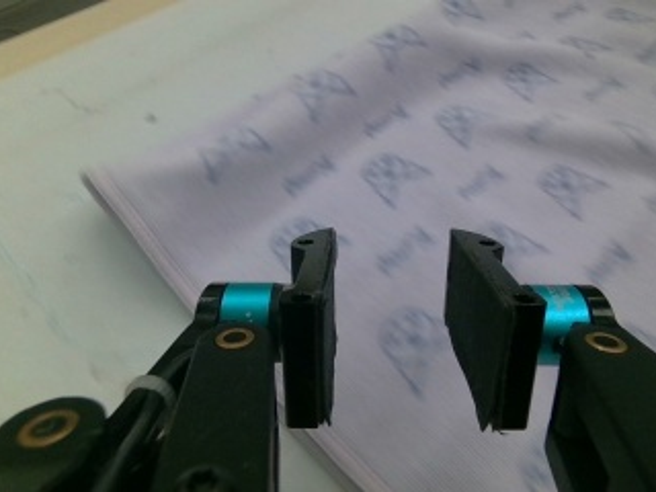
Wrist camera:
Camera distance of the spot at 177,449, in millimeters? 51 mm
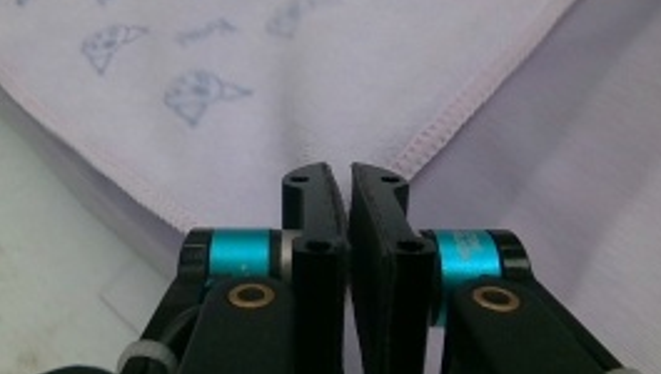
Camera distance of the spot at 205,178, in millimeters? 180 mm
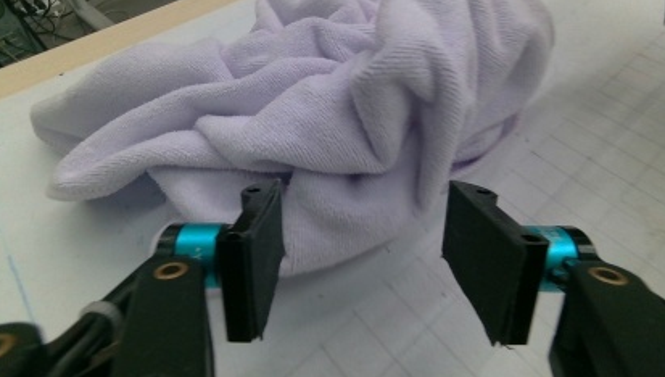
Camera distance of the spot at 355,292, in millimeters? 156 mm
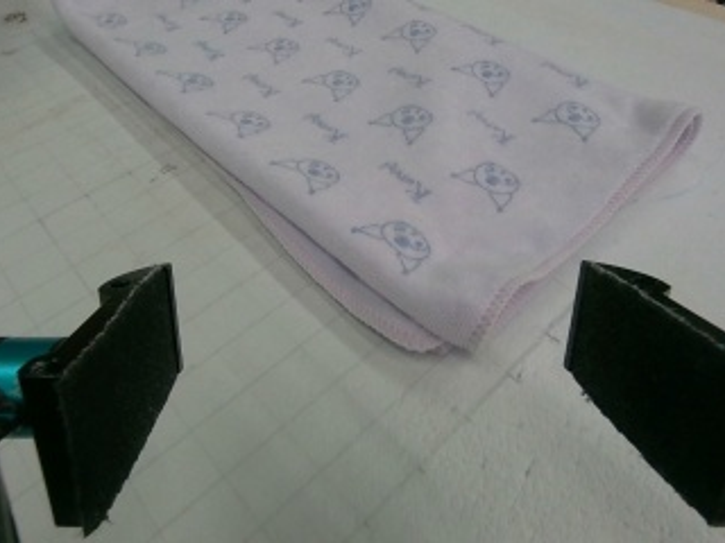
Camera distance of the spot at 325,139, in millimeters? 234 mm
